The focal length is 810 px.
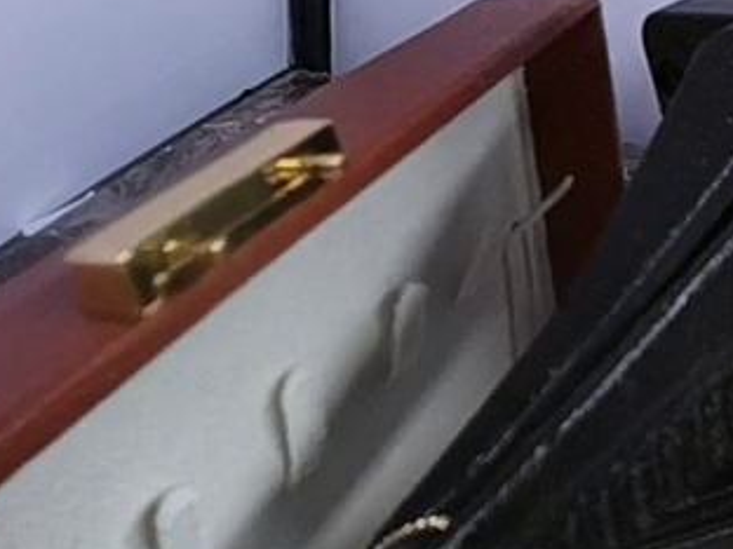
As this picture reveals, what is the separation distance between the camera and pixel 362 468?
127 millimetres

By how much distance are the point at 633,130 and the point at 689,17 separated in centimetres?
60.3

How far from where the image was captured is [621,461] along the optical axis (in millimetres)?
64

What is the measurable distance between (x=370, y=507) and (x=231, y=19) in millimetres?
616

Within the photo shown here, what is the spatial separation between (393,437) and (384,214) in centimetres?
3.8

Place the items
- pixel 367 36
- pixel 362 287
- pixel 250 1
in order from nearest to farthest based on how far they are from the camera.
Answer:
pixel 362 287
pixel 250 1
pixel 367 36

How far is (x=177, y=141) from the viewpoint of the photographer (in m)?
0.595

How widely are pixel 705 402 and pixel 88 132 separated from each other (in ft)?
1.836

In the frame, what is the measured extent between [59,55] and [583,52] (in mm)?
449

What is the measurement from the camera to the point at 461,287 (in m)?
0.148

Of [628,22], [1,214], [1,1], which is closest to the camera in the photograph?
[1,1]

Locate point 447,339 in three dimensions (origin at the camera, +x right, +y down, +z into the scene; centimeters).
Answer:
(1.5, 1.2, 14.6)

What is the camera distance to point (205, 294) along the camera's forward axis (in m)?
0.071

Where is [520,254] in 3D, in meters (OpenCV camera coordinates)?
(0.033, -0.004, 0.171)

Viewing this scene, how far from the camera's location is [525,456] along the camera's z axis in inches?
2.79

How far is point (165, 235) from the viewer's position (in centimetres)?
6.7

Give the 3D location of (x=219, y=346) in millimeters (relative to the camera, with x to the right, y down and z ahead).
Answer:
(-17, 9, 95)

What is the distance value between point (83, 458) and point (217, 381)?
0.021 m

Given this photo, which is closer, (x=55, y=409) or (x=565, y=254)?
(x=55, y=409)

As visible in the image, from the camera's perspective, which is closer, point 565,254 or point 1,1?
point 565,254

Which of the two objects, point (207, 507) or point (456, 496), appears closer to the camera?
point (456, 496)

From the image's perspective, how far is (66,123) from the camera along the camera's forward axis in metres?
0.537

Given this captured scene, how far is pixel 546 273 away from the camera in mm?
185
